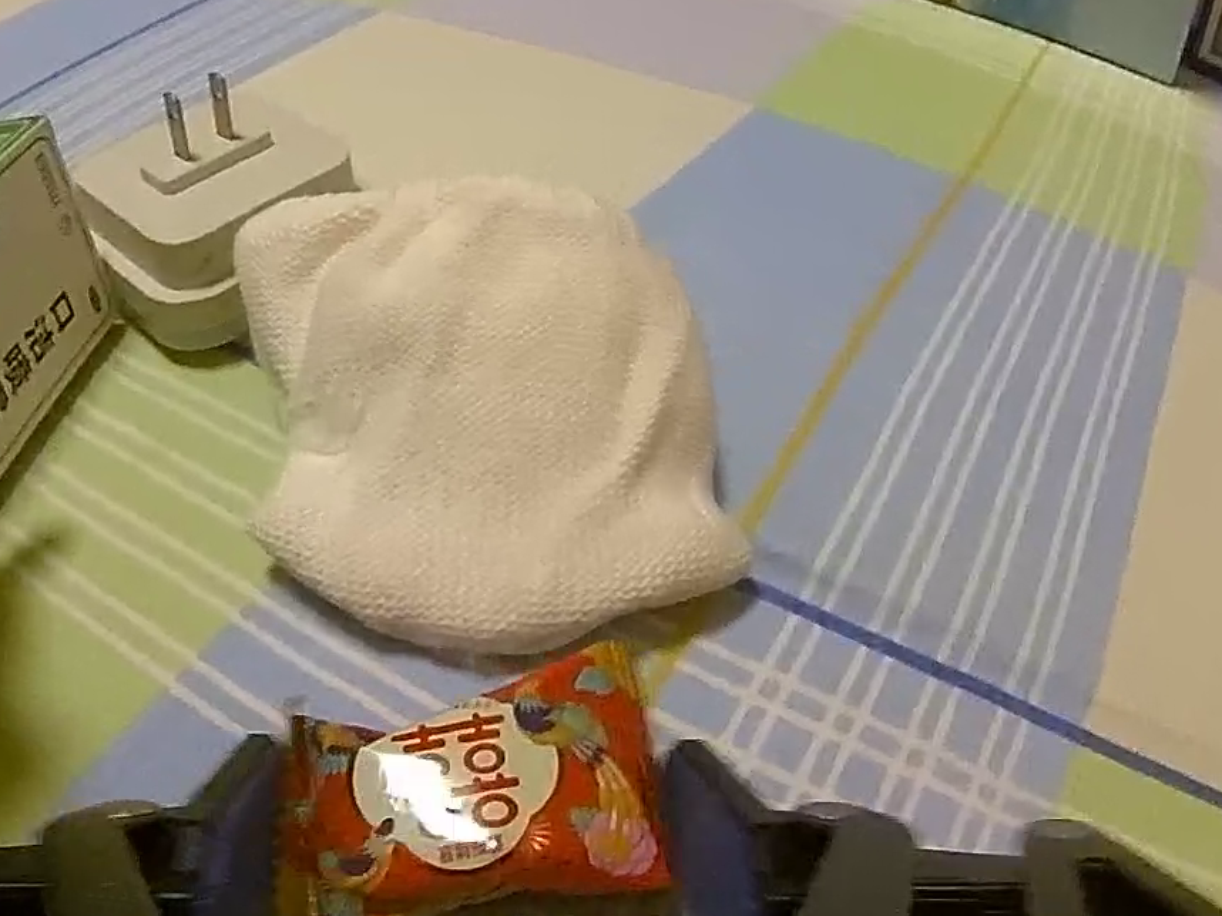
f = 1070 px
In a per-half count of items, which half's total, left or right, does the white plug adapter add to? Left.
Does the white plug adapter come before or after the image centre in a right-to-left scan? After.
